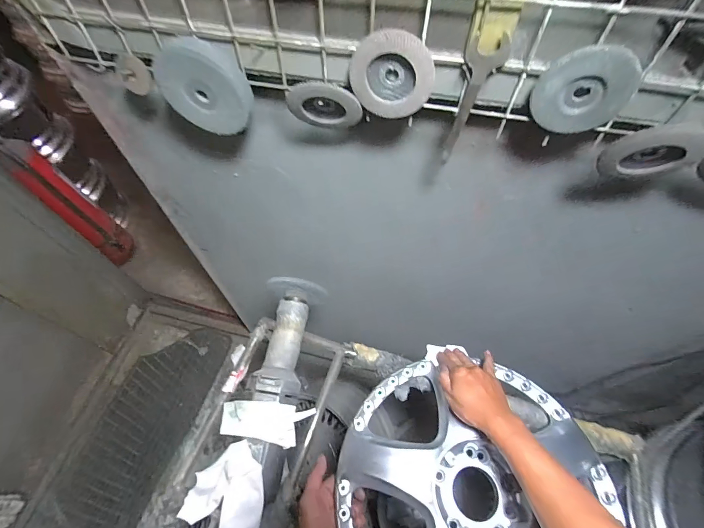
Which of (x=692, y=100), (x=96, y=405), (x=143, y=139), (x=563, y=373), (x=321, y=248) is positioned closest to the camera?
(x=692, y=100)

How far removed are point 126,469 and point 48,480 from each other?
0.224 meters

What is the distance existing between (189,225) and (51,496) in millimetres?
1015

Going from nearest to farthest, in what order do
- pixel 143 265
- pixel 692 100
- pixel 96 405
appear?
1. pixel 692 100
2. pixel 96 405
3. pixel 143 265

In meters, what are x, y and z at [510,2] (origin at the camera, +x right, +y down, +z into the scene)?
(0.143, -0.236, 0.303)

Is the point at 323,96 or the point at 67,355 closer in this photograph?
the point at 323,96

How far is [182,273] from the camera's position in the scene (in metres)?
1.443

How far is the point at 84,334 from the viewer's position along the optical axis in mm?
1179

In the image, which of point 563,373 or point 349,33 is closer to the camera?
point 349,33

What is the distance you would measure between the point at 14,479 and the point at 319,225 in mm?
1224

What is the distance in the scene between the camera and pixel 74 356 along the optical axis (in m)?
1.161

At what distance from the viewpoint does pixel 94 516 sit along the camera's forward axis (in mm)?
1040

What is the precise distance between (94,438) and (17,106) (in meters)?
1.159

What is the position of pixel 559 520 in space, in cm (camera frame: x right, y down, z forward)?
(22.5, 27.8, 36.4)

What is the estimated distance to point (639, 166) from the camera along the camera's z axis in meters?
0.383

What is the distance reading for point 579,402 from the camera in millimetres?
1067

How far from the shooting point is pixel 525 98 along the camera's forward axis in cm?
36.0

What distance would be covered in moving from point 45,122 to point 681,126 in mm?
1761

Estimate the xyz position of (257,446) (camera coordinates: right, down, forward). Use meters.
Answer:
(-0.144, 0.278, 0.512)

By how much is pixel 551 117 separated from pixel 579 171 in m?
0.126

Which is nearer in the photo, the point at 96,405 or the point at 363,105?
the point at 363,105

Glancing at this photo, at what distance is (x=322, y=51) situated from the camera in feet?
1.228

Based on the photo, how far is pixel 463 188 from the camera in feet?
1.751
